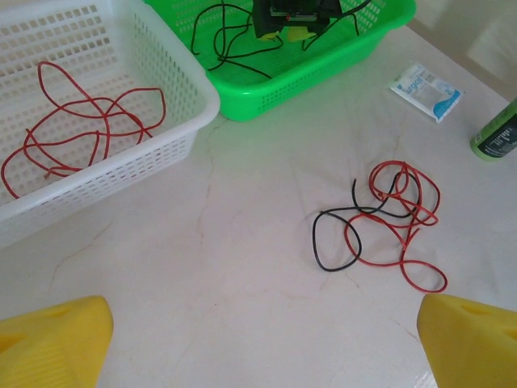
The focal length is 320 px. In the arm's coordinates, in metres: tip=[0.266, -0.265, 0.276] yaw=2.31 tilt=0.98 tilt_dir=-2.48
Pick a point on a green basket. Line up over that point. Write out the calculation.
Green basket: at (248, 94)
Going straight down, the gripper lands at: (234, 358)
Offset right in the image ≈ 0.003 m
Offset up in the image ≈ 0.260 m
Image right, in the arm's axes = (cos(yaw), sin(yaw)) = (cos(2.31), sin(2.31)) = (-0.674, 0.739)
Image up, in the arm's axes = (-sin(yaw), cos(yaw)) = (-0.739, -0.674)
Move = offset right × image right + offset up × image up = 0.003 × (-0.674, 0.739) + 0.260 × (-0.739, -0.674) = (-0.194, -0.173) m
Target = tip + move = (0.266, -0.265) + (-0.194, -0.173) = (0.072, -0.438) m
Length of the move = √((-0.194)² + (-0.173)²) = 0.260 m
Already lined up (within 0.02 m)? 0.260 ≥ 0.02, so no
